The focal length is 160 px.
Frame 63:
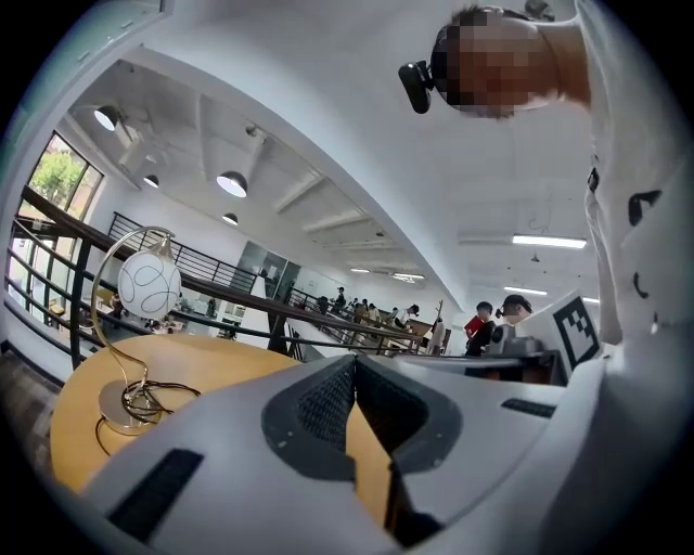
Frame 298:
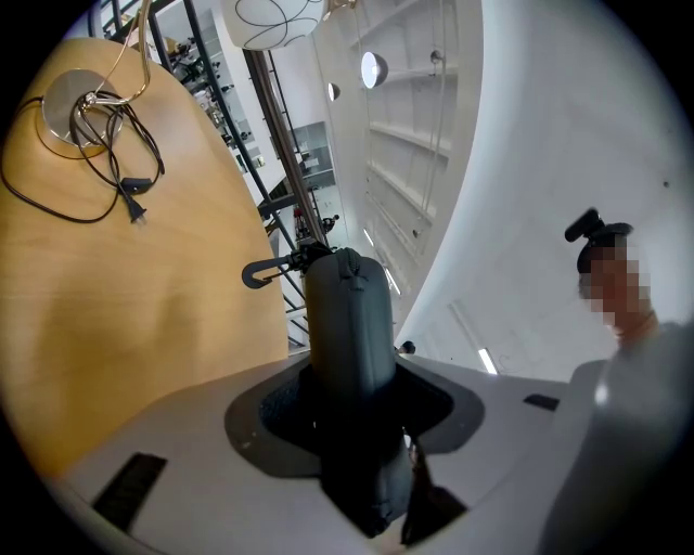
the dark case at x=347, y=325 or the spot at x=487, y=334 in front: The dark case at x=347, y=325.
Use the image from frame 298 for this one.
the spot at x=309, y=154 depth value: 4.58 metres.
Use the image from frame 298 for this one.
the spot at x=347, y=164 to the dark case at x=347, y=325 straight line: 6.27 metres.
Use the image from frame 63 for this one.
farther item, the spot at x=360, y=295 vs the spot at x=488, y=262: The spot at x=360, y=295.
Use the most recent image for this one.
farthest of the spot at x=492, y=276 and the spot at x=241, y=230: The spot at x=492, y=276.
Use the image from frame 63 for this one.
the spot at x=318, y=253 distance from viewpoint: 6.42 metres.
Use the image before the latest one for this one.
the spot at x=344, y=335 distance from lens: 4.11 metres.
